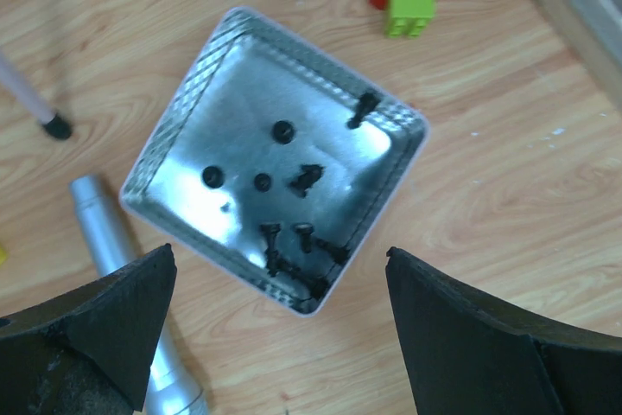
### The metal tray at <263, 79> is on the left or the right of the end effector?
left

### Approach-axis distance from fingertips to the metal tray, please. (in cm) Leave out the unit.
20.1

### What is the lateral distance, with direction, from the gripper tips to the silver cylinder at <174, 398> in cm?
left: 8.4

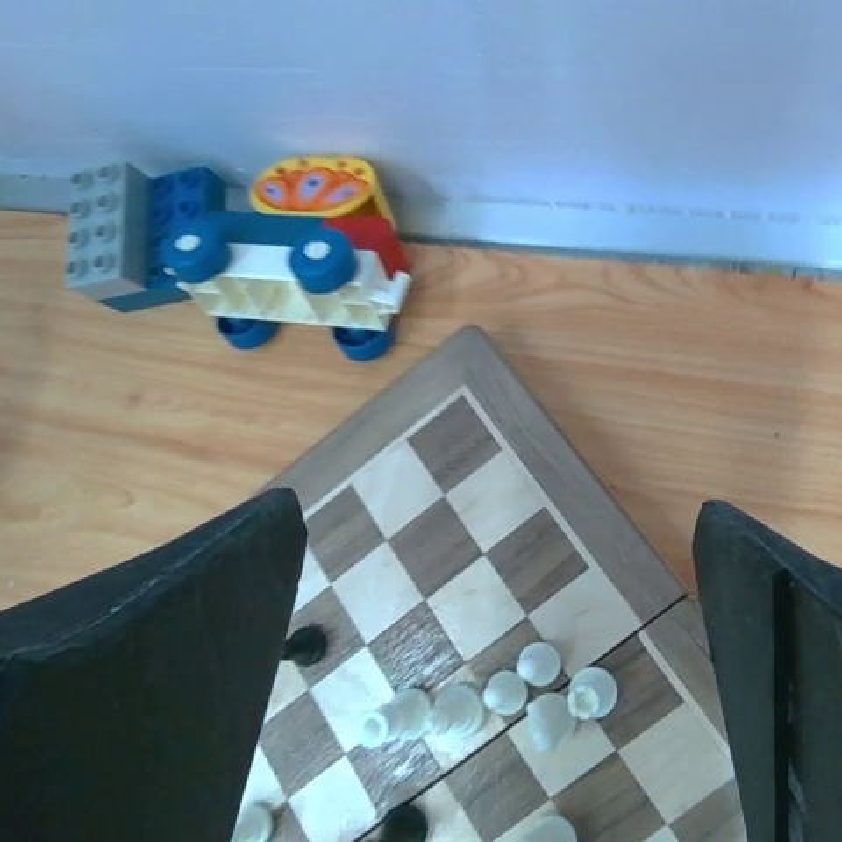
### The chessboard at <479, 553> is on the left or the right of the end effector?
left

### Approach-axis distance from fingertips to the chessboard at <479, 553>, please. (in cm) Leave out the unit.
6.8

